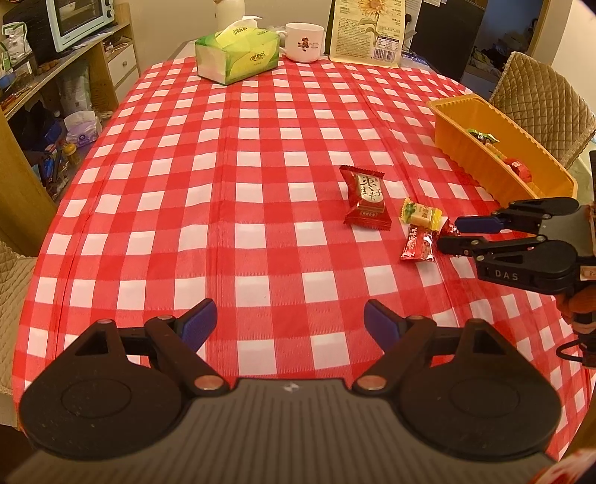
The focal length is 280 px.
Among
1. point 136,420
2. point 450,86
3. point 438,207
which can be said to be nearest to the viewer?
point 136,420

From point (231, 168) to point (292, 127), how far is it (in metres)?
0.12

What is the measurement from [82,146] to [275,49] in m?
0.81

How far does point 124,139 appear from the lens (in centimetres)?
33.8

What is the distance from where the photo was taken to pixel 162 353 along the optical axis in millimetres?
71

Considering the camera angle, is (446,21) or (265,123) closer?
(265,123)

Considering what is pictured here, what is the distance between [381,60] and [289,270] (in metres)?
0.60

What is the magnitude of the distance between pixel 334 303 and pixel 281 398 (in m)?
0.17

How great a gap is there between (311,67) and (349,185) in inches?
15.42

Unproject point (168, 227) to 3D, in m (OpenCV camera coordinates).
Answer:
(-0.121, -0.008, 0.255)

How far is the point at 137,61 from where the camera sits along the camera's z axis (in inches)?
40.52

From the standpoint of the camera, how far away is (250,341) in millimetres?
200

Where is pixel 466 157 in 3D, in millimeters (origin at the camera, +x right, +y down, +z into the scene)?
(252, -112, 329)

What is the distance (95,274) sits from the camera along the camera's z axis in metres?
0.22

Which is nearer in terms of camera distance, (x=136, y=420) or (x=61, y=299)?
(x=136, y=420)

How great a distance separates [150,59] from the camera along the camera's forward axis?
105.3cm

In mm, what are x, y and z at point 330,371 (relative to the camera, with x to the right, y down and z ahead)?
(30, 103, 192)

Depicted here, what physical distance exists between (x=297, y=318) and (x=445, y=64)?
1.20 meters

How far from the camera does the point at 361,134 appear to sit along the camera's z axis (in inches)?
14.48

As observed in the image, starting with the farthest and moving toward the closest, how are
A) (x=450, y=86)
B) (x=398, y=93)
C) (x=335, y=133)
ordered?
(x=450, y=86), (x=398, y=93), (x=335, y=133)

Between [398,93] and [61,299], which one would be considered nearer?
[61,299]

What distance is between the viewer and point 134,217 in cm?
25.9

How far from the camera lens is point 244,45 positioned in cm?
40.1
